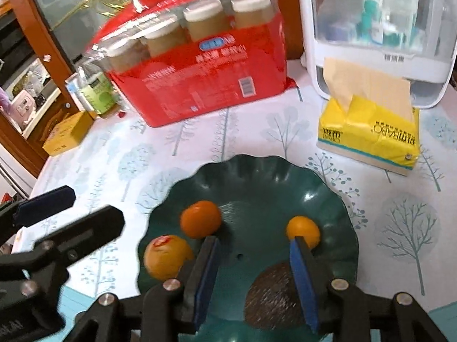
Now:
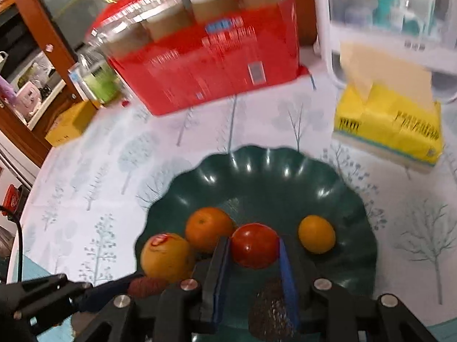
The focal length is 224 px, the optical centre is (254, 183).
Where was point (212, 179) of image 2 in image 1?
[207, 186]
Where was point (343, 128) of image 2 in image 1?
[326, 137]
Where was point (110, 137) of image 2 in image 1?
[108, 147]
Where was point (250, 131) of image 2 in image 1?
[241, 141]
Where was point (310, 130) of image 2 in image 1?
[296, 140]
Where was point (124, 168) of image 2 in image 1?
[123, 177]
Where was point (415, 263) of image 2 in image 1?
[396, 257]
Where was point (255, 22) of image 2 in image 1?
[245, 40]
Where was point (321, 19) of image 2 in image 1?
[306, 34]
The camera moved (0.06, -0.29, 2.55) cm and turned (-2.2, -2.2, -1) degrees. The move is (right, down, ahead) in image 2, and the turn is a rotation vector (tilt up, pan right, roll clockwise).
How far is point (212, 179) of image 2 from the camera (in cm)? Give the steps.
Same point in image 1: (207, 186)
Lens distortion: small
Corrected for the turn = (207, 186) rotated by (2.2, 2.2, 1) degrees = (216, 177)
Parallax in x = 216 - 212 = 4 px, too small to triangulate
Depth by eye: about 25.4 cm
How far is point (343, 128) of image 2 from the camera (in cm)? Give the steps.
Same point in image 1: (326, 137)
Lens distortion: too large to triangulate
Depth by eye: about 23.9 cm
